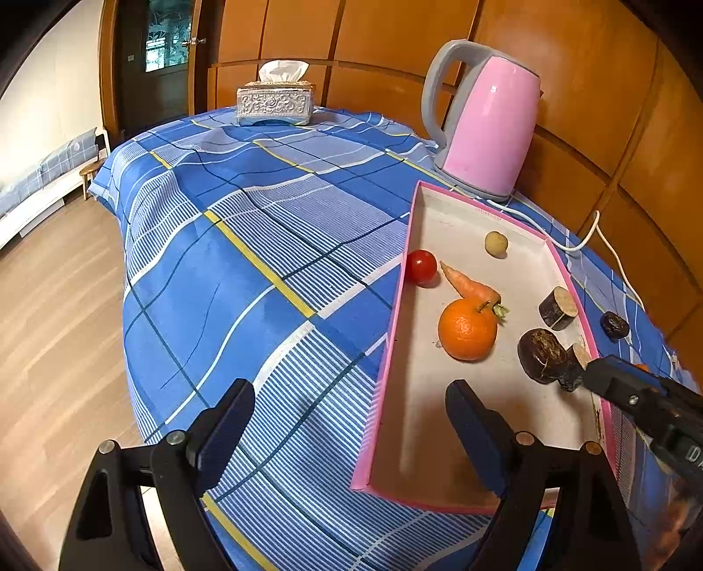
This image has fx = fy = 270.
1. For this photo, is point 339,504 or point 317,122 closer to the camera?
Point 339,504.
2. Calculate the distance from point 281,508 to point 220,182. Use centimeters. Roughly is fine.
32 cm.
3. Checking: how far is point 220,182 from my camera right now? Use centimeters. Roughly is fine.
26 cm.
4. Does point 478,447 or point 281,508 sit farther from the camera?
Point 281,508.
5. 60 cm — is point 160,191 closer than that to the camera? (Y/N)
Y.
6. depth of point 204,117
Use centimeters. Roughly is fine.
50 cm.
